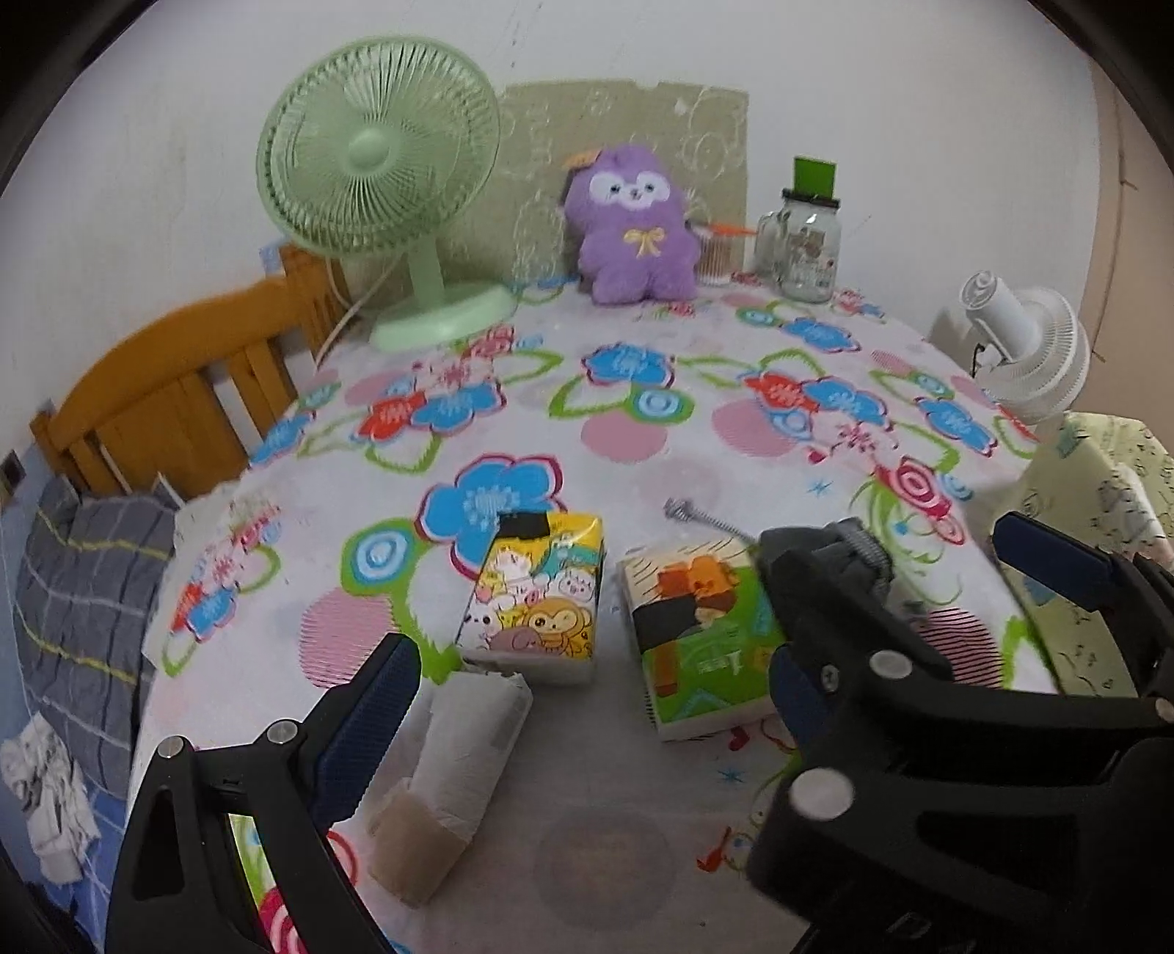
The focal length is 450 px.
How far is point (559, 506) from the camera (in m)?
0.239
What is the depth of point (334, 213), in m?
0.271
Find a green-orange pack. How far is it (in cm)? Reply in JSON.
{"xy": [698, 646], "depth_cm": 15.1}
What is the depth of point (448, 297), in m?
0.464
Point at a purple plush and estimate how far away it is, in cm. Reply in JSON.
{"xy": [635, 224], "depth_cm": 41.4}
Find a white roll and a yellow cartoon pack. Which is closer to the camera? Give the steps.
White roll: at (463, 749), depth: about 13.6 cm
Yellow cartoon pack: at (536, 599), depth: about 17.1 cm
Depths: 13.6 < 17.1
Closer to the camera: white roll
